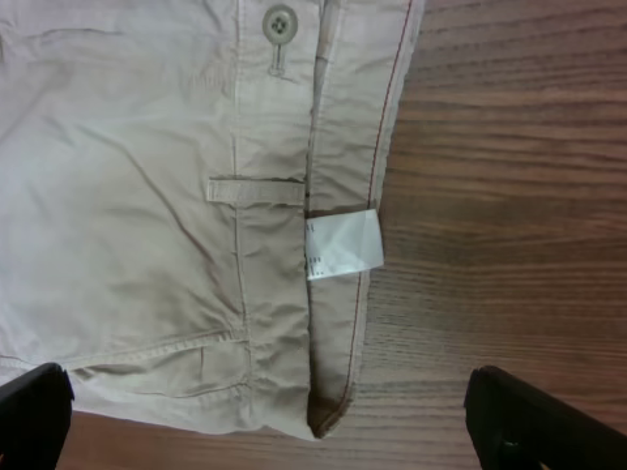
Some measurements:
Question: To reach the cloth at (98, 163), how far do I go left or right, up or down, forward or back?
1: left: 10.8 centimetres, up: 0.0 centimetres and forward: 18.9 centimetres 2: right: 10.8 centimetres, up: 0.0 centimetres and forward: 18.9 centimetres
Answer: 1

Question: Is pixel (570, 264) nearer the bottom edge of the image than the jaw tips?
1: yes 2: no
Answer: 2

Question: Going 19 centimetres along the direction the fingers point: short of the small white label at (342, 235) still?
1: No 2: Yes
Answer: 1

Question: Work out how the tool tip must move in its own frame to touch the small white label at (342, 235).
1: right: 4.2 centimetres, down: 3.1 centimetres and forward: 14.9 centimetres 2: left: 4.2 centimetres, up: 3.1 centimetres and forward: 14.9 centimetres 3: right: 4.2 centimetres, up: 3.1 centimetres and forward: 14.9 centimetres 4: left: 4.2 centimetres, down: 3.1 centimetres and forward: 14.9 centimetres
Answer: 1

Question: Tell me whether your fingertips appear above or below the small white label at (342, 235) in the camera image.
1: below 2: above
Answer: 1

